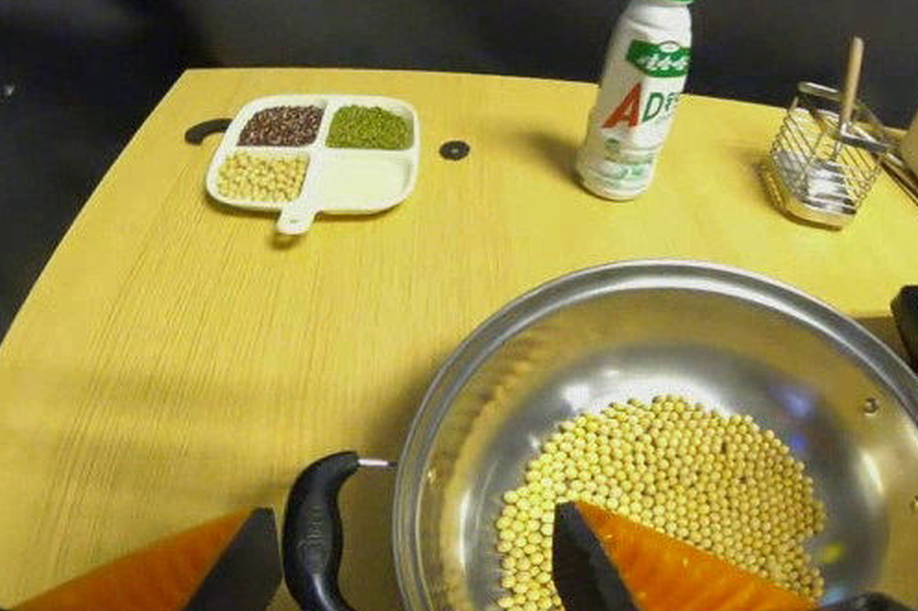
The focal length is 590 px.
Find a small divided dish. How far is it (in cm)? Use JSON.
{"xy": [359, 176], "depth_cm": 43.5}
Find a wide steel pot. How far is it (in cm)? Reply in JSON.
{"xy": [702, 333], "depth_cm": 29.7}
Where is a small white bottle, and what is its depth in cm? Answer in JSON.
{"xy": [645, 65], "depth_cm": 36.8}
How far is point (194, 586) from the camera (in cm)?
9.9
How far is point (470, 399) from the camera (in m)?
0.244
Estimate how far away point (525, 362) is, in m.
0.273
